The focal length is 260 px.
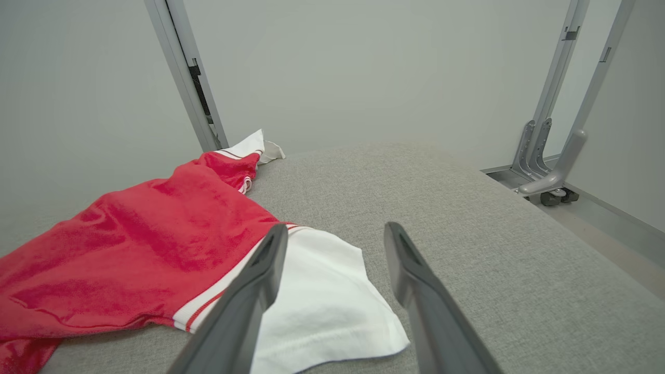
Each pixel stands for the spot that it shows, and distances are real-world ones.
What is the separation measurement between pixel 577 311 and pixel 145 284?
31.6cm

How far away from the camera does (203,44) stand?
52.7 cm

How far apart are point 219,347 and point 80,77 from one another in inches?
27.67

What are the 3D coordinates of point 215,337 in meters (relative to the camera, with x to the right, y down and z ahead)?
(-0.028, 0.037, 0.061)

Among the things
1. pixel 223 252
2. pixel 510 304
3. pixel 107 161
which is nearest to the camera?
pixel 510 304

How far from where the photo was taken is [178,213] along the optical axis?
0.256m

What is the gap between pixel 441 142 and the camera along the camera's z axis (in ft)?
2.558

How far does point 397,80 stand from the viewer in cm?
65.1

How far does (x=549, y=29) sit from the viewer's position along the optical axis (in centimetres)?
64.9

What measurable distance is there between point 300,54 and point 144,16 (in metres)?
0.308

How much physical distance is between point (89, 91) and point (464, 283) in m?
0.737

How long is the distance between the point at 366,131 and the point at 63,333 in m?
0.660

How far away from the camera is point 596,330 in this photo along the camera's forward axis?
15.9cm

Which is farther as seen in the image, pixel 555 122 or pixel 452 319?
pixel 555 122

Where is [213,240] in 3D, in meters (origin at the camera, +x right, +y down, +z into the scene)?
(-0.106, 0.049, 0.231)

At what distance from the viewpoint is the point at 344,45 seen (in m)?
0.584

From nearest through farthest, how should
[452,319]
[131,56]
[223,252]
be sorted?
1. [452,319]
2. [223,252]
3. [131,56]

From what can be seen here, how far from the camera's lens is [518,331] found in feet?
0.539

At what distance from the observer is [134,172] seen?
619mm

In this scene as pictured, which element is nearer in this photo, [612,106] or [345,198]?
[345,198]

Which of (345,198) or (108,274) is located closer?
(108,274)

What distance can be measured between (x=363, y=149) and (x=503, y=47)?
541 mm

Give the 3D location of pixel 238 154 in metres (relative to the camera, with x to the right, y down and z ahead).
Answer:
(-0.127, -0.044, 0.351)
